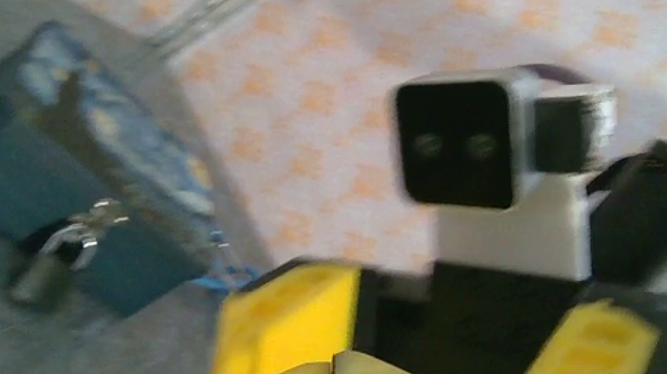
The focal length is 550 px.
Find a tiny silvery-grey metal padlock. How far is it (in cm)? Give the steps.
Location: (42, 285)
Edge pixels: (25, 307), (109, 201)
Apparent size = √((109 − 25)² + (307 − 201)²) = 135 px
Real size ≈ 7.7 cm
Distance from the camera = focal length × real size / apparent size = 550 × 7.7 / 135 = 31.4 cm
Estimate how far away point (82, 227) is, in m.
0.33
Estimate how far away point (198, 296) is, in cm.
49.7
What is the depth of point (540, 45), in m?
0.71
